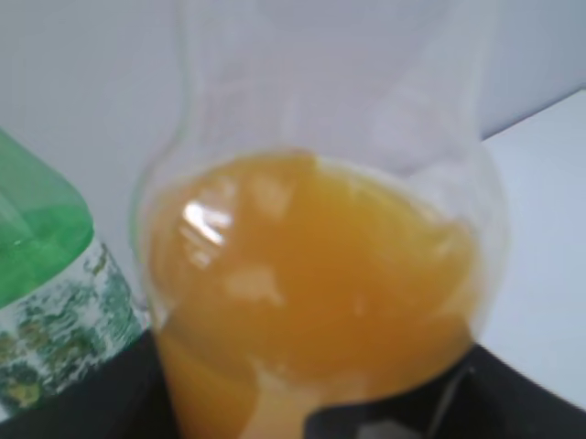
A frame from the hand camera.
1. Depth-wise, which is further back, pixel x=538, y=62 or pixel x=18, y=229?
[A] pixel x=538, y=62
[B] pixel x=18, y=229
[A] pixel x=538, y=62
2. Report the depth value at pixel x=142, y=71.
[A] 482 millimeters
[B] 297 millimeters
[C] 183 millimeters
[B] 297 millimeters
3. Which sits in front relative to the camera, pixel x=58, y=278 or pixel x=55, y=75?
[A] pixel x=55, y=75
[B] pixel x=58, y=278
[B] pixel x=58, y=278
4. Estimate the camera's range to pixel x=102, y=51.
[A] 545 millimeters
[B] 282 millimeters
[B] 282 millimeters
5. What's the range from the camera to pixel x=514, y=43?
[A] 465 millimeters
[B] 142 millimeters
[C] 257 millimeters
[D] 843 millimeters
[A] 465 millimeters
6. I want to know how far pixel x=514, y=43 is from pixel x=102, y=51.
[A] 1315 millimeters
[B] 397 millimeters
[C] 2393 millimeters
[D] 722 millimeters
[B] 397 millimeters
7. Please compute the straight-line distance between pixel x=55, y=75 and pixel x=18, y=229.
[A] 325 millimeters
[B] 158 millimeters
[B] 158 millimeters
